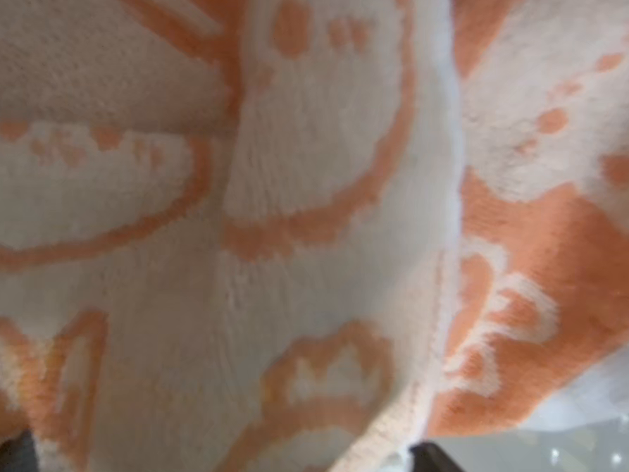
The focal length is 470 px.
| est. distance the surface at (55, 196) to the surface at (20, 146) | 0.01 m |
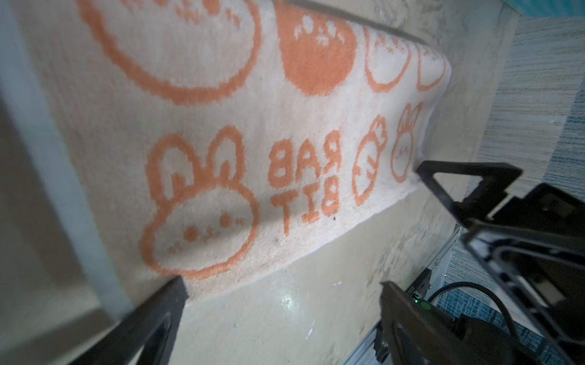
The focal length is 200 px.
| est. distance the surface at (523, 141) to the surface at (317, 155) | 0.59 m |
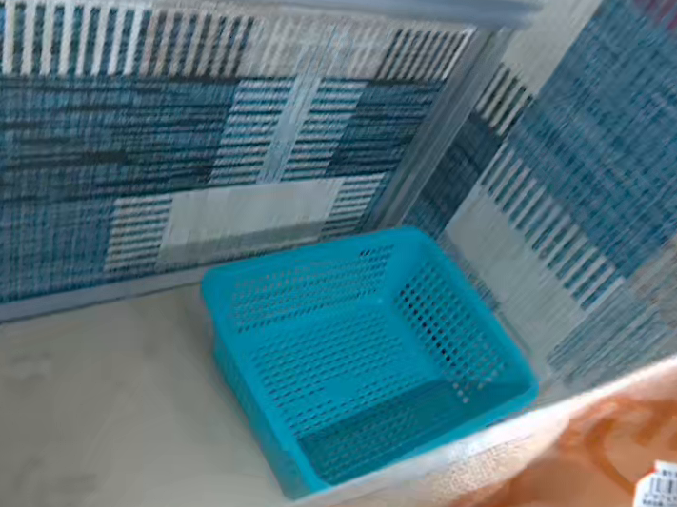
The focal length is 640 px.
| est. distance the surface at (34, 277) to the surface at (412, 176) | 0.52 m |
